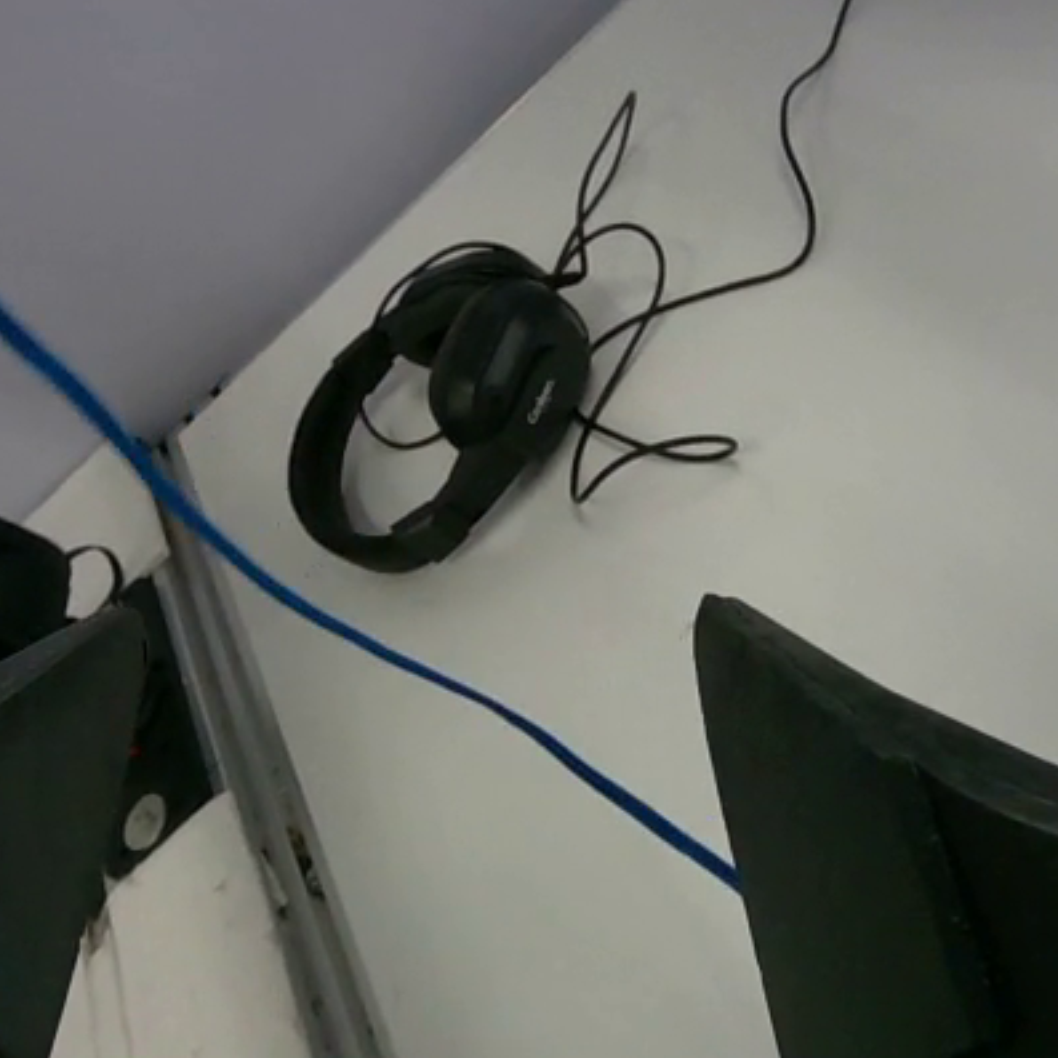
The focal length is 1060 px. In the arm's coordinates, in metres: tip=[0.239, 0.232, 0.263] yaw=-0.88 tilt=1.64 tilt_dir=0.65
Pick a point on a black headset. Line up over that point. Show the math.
Black headset: at (483, 318)
Going straight down, the gripper lands at: (914, 1055)
Error right in the image ≈ -0.081 m
Error up in the image ≈ 0.304 m
Image right, in the arm's axes = (cos(yaw), sin(yaw)) = (cos(-0.88), sin(-0.88)) = (0.637, -0.771)
Image up, in the arm's axes = (-sin(yaw), cos(yaw)) = (0.771, 0.637)
Move = error right × image right + error up × image up = -0.081 × (0.637, -0.771) + 0.304 × (0.771, 0.637) = (0.183, 0.256) m
New position = tip + move = (0.239, 0.232) + (0.183, 0.256) = (0.422, 0.488) m
Distance to move = √(0.183² + 0.256²) = 0.315 m
Lined up to begin with (within 0.02 m)? 0.315 ≥ 0.02, so no
